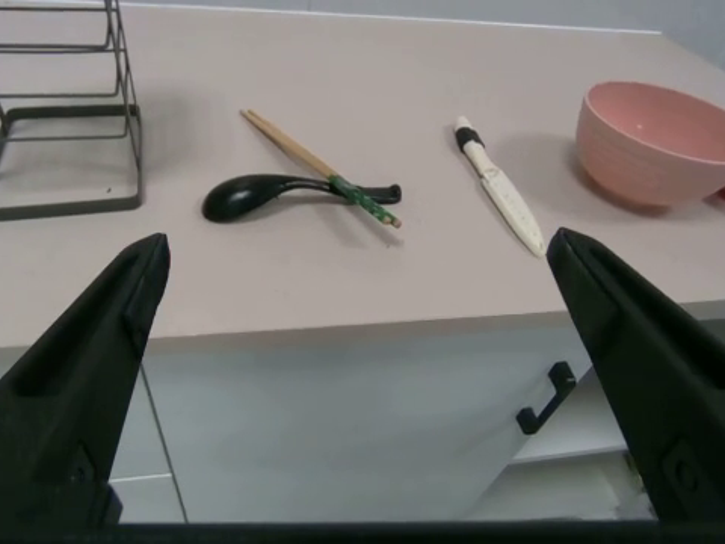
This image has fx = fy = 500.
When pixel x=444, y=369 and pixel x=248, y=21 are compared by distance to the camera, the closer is pixel x=444, y=369.
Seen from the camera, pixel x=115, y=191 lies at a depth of 38 centimetres.
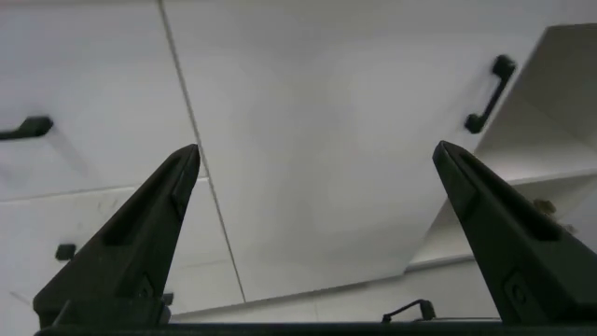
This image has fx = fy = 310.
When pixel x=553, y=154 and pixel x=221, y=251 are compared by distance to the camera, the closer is pixel x=221, y=251.
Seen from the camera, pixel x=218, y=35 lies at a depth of 27 centimetres.
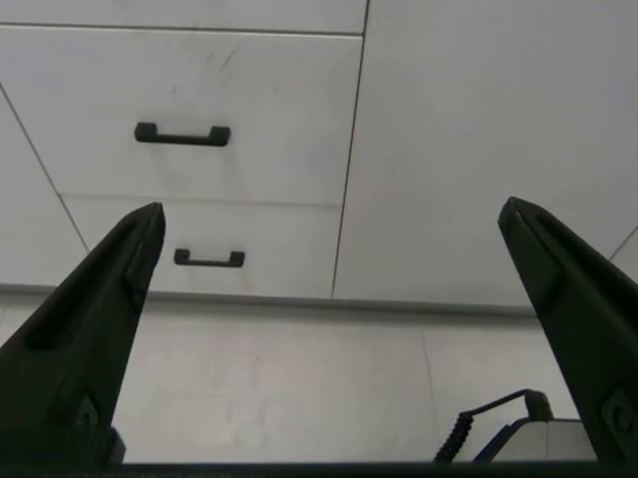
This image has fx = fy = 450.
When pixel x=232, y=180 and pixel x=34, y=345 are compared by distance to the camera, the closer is pixel x=34, y=345.
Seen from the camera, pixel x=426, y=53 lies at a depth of 43 centimetres.
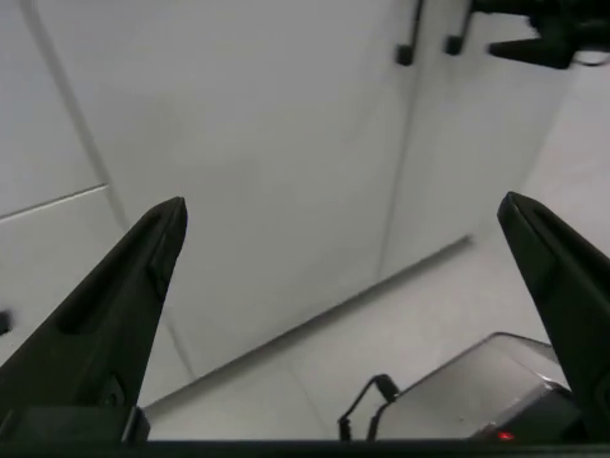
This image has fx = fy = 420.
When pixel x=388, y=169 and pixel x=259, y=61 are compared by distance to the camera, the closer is pixel x=259, y=61.
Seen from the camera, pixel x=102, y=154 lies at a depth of 39 centimetres.
